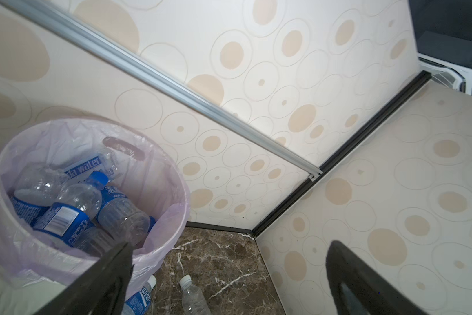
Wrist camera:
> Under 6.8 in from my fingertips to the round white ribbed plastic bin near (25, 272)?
no
